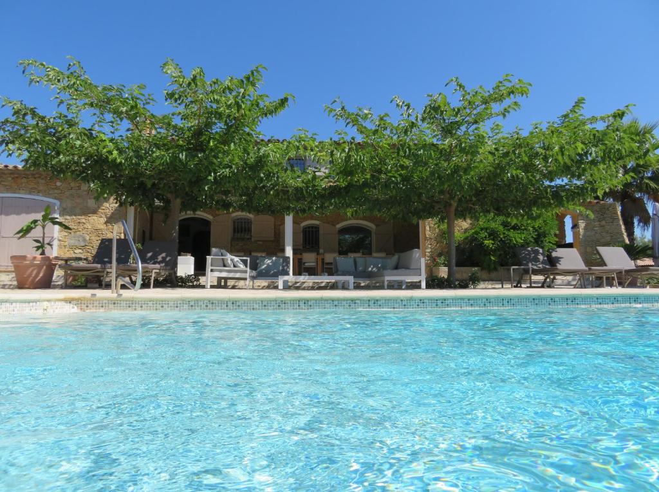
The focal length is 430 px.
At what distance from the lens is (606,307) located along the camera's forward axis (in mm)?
6855

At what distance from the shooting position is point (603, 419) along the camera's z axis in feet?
6.93

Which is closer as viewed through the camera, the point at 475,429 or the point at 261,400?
the point at 475,429

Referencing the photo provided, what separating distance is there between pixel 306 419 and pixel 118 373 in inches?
61.8

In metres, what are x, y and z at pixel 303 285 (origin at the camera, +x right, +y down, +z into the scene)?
(-0.71, 1.09, 11.88)

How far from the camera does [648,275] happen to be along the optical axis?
9.61 meters

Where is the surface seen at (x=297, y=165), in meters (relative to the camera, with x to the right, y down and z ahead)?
(-1.09, -2.74, 14.82)

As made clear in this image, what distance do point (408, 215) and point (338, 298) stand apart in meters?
4.18

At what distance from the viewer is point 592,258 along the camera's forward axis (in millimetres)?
14078

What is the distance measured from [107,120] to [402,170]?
5854 millimetres

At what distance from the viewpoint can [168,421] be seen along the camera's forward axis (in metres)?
2.09

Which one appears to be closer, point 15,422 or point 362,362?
point 15,422

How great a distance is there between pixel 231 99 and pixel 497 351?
621cm

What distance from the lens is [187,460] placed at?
1677 mm

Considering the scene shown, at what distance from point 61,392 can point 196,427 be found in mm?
1097

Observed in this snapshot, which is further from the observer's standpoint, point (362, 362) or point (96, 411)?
point (362, 362)

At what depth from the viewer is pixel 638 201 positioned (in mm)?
15336

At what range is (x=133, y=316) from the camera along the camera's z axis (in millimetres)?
5715

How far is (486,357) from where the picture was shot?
11.5 feet

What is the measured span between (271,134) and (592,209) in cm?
1085

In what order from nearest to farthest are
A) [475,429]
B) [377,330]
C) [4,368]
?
1. [475,429]
2. [4,368]
3. [377,330]

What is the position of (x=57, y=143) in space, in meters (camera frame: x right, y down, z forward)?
(-4.89, -1.85, 7.82)

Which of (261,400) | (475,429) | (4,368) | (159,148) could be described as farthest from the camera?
(159,148)
